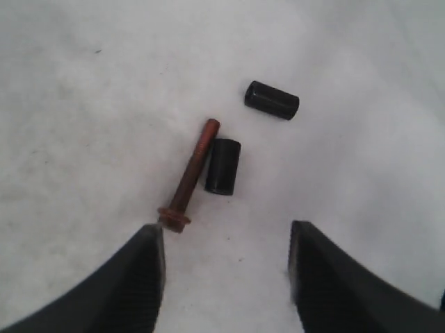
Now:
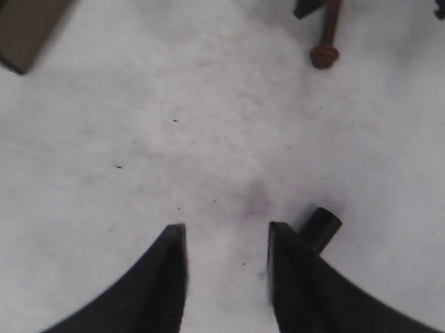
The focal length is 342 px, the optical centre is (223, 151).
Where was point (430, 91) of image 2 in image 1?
[266, 297]
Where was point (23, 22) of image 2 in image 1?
out of view
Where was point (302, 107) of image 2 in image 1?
hidden
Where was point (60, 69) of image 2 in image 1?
out of view
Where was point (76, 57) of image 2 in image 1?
out of view
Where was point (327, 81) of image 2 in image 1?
hidden
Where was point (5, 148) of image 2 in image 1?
out of view
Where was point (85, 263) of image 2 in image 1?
out of view
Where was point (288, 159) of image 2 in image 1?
out of view
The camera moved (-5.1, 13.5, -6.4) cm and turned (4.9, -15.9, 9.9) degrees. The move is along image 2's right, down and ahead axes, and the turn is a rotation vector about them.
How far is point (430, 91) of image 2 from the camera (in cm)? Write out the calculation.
Match in image 1: (266, 297)
Lens distortion: small
Corrected for the turn = (266, 297) rotated by (-4.9, 15.9, -9.9) degrees = (404, 329)
Disparity in y = 329 - 91 = 238 px
Pixels from centre = 329 - 151 = 178 px
Depth = (focal length * move down - pixels from centre * move ahead) / disparity = (342 * 13.5 - 178 * (-6.4)) / 238 = (4617 - (-1139.2)) / 238 = 5756.2 / 238 = 24.2 cm
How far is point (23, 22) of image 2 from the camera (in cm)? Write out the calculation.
Match in image 1: out of view, so can't triangulate
Depth by eye ≈ 23.1 cm
